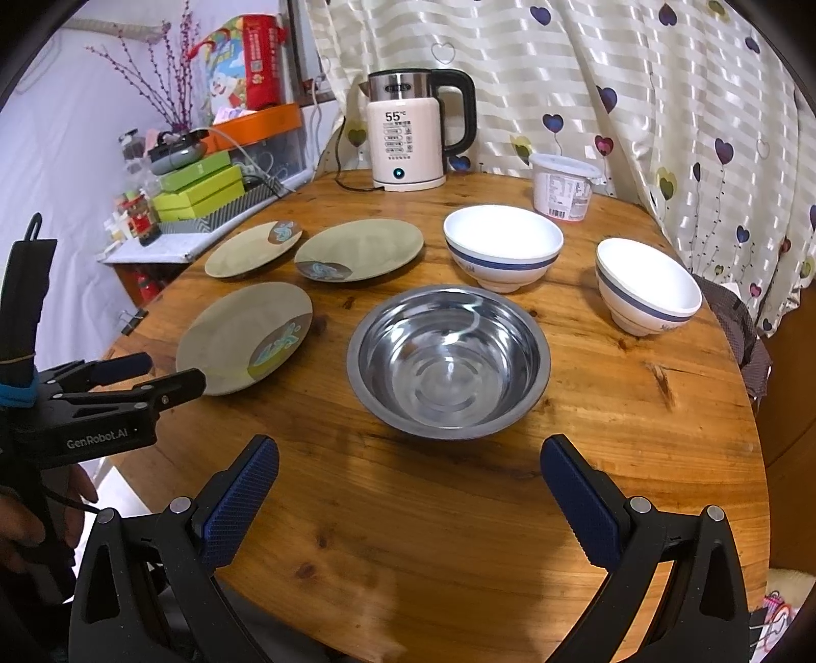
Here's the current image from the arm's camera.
In the real world, how wide is the steel bowl seen at <446, 362>? Roughly is fine.
13 centimeters

What's nearer the camera in this picture, the kettle or the white bowl seen at <497, 256>?
the white bowl

